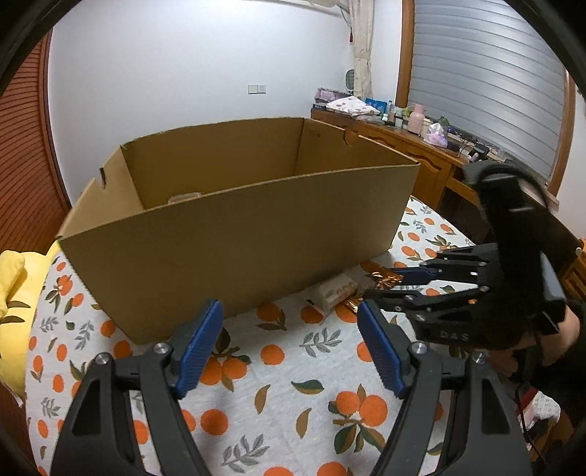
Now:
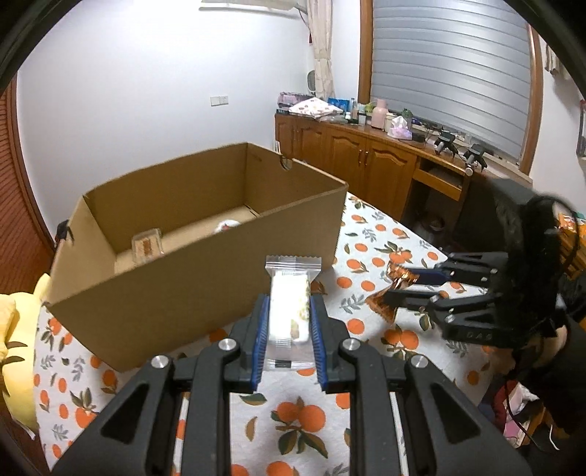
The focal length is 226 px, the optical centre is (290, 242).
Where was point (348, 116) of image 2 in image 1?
[385, 118]
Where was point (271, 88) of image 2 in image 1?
[309, 82]
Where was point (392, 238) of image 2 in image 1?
[441, 233]
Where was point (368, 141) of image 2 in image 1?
[404, 144]
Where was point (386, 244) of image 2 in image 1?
[436, 237]
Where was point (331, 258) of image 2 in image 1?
[389, 241]
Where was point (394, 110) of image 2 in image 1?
[431, 116]
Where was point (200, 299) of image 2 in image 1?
[263, 259]
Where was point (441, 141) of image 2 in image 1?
[476, 152]
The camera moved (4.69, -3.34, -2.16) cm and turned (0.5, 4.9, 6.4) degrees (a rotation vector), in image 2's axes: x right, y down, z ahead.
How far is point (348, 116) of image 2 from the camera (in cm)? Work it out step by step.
Match in image 1: (385, 118)
Lens distortion: too large to triangulate
Estimated depth ≈ 160.3 cm
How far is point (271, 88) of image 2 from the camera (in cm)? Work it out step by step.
Match in image 1: (309, 82)
Lens distortion: too large to triangulate
Estimated depth ≈ 188.0 cm
